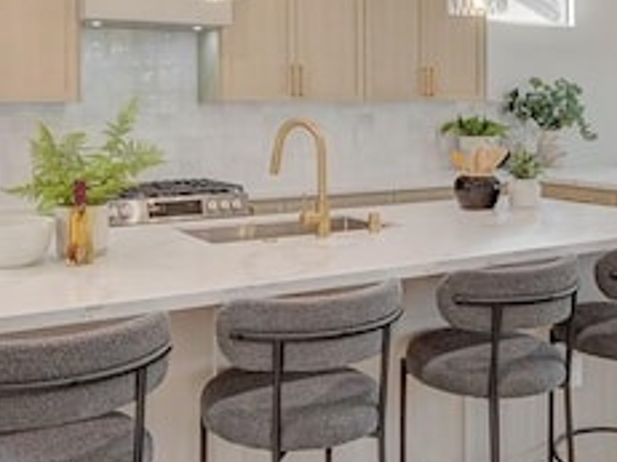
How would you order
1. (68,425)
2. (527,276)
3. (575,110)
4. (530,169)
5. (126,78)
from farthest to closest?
(575,110), (126,78), (530,169), (527,276), (68,425)

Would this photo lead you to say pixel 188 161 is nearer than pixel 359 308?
No

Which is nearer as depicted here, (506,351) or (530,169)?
(506,351)

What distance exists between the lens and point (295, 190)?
15.7ft

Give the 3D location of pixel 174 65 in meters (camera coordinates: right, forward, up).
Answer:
(-0.75, 4.70, 0.94)

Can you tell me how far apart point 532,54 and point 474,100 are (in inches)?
34.2

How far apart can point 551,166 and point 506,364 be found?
3661mm

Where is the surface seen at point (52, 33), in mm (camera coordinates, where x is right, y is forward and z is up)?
(-1249, 4082, 977)

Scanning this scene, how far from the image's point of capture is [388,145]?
544 cm

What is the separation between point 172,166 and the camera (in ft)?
15.6

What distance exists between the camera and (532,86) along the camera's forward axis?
5.91 m

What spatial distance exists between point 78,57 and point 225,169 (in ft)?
3.67

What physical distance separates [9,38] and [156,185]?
3.36ft

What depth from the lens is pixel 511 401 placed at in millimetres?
3050

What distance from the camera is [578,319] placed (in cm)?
287

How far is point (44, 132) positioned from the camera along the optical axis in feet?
7.72

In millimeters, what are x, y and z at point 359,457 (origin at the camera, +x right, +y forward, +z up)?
(165, 2755, -700)

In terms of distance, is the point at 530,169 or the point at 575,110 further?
the point at 575,110

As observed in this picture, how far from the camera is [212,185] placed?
4441 millimetres

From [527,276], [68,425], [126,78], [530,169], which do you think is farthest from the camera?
[126,78]

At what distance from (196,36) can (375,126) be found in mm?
1323

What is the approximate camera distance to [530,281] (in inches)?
91.5

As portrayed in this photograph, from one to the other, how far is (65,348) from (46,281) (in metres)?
0.54
